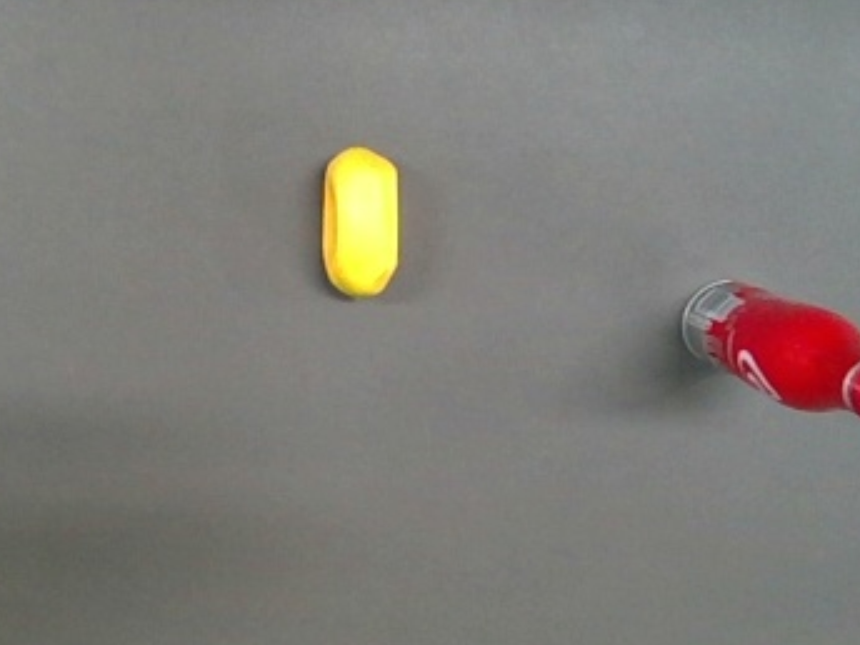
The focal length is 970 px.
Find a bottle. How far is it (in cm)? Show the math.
Location: (801, 353)
Opposite edges: (791, 407), (824, 310)
Apparent span = √((824 − 791)² + (407 − 310)²) = 102 px
Physical span ≈ 5.2 cm
Distance = focal length × physical span / apparent span = 970 × 5.2 / 102 = 49.5 cm
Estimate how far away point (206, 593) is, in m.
0.61
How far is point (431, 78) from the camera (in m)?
0.55
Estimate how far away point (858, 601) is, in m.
0.62
